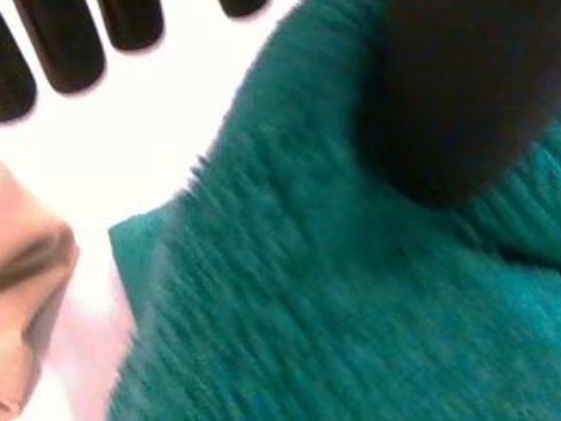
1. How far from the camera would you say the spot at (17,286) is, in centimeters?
Looks like 20.2 cm.
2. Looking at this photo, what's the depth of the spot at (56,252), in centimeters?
Around 22.0 cm.
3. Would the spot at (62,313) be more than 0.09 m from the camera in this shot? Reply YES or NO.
YES
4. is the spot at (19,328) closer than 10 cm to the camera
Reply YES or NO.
NO
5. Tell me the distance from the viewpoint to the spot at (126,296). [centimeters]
Somewhere near 20.6 cm.
